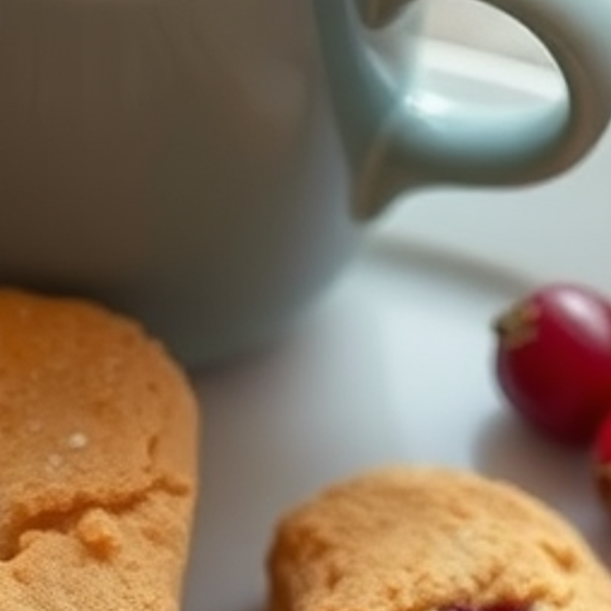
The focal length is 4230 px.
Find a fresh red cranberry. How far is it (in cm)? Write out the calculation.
Location: (566, 359)
Edge pixels: (540, 287), (592, 436)
Size in the image = √((592 - 540)² + (436 - 287)²) = 158 px
Real size ≈ 2.0 cm
Distance = focal length × real size / size in the image = 4230 × 2.0 / 158 = 53.5 cm
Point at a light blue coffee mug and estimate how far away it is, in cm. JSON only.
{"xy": [186, 56], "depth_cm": 51.2}
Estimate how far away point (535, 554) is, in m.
0.51
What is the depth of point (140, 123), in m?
0.52
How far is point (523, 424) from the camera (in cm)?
55.4
